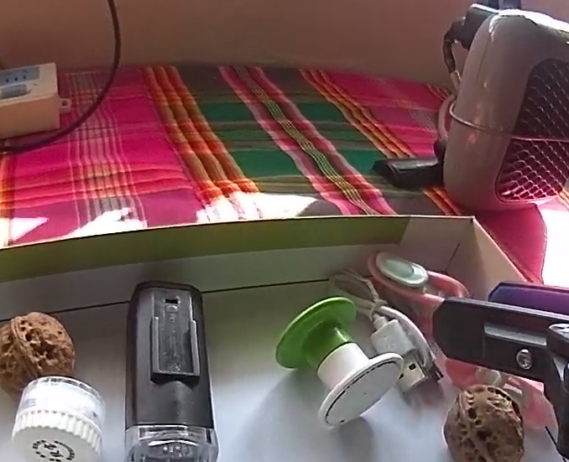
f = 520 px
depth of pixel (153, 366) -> 5.8 inches
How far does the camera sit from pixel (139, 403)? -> 5.5 inches
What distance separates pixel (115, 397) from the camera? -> 6.4 inches
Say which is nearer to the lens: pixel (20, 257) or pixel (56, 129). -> pixel (20, 257)
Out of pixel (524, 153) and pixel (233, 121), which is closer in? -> pixel (524, 153)
